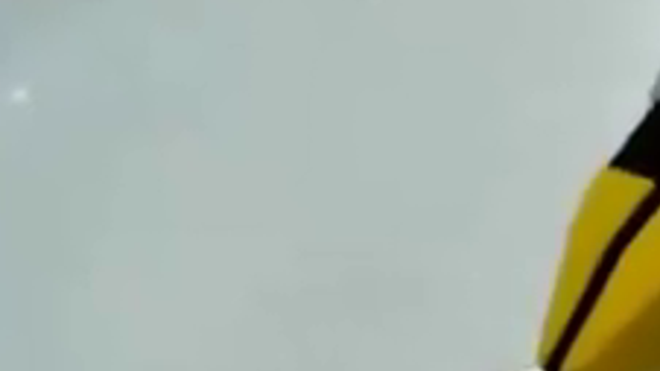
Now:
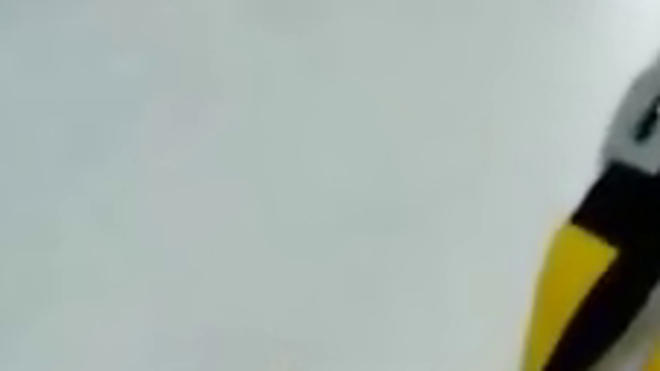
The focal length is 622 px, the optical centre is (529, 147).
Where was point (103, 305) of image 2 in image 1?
[151, 292]
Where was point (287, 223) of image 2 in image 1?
[329, 203]
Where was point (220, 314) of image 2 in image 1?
[260, 297]
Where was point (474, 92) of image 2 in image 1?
[522, 58]
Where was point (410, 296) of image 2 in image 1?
[445, 275]
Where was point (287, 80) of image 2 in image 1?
[336, 56]
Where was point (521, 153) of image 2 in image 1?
[567, 121]
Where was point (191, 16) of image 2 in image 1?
out of view
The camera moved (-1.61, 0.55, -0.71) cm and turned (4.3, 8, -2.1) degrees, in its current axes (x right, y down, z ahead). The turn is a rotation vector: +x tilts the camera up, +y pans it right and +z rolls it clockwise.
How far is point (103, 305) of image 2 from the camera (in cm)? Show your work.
Match in image 1: (151, 292)
Lens distortion: too large to triangulate
Depth by eye ≈ 16.4 cm
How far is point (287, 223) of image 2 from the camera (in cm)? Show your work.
Match in image 1: (329, 203)
Lens distortion: too large to triangulate
Depth by eye ≈ 20.6 cm
